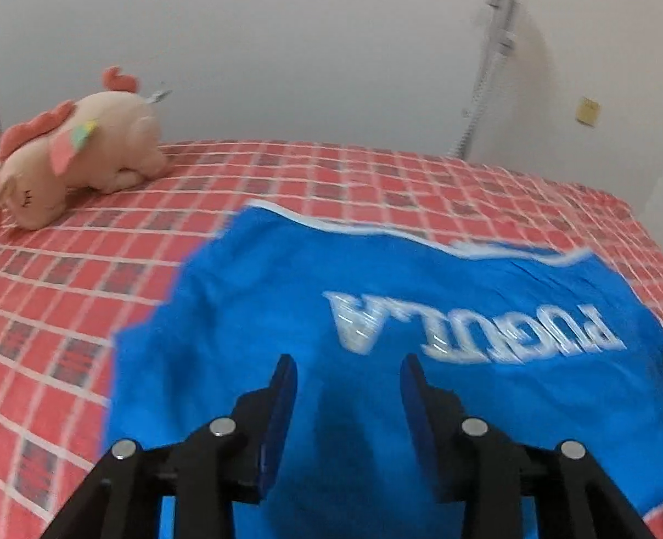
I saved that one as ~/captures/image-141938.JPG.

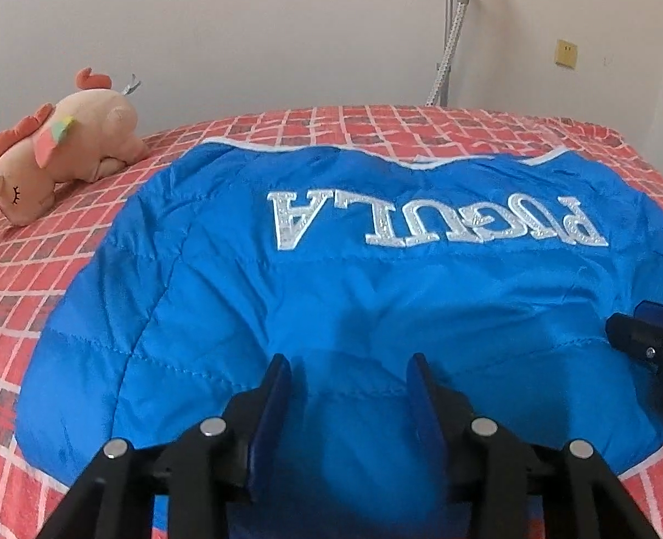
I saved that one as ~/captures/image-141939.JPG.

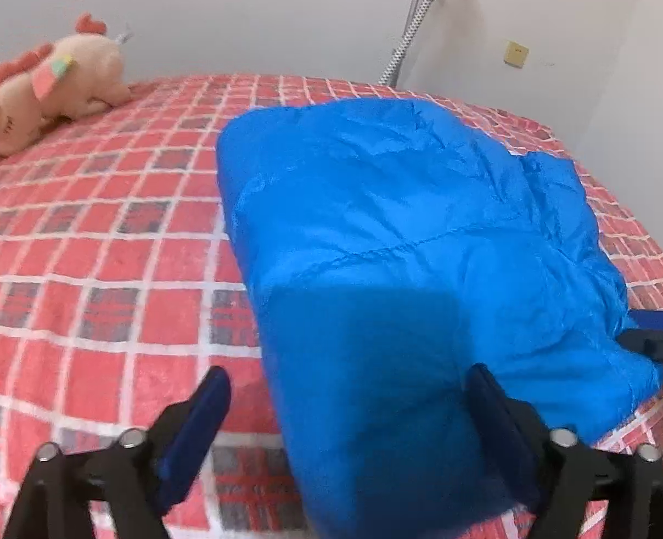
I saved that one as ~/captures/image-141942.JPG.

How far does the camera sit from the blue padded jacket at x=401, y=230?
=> I'd estimate 14.5 cm.
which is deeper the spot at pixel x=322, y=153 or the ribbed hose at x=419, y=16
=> The ribbed hose at x=419, y=16 is further away.
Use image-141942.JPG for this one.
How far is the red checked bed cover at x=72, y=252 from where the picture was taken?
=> Estimated at 21.4 cm.
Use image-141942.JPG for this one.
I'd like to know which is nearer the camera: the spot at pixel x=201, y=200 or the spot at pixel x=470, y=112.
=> the spot at pixel x=201, y=200
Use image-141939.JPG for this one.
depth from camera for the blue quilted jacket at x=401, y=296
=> 14.8 cm.
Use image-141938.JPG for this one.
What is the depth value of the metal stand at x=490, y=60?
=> Around 62.6 cm.
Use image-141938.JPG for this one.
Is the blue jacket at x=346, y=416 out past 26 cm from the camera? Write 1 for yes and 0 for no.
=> 0
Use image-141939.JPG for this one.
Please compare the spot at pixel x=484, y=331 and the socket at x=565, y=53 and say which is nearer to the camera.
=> Pretty sure it's the spot at pixel x=484, y=331.
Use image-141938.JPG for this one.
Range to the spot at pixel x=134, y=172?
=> I'd say 43.3 cm.
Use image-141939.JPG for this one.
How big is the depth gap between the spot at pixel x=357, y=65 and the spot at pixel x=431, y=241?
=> Around 65.6 cm deeper.
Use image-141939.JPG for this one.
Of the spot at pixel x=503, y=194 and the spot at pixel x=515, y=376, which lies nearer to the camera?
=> Going with the spot at pixel x=515, y=376.
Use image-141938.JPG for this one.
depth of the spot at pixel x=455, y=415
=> Depth: 8.1 cm.
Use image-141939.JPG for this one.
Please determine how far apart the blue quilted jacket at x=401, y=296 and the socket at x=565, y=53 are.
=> Roughly 117.1 cm.
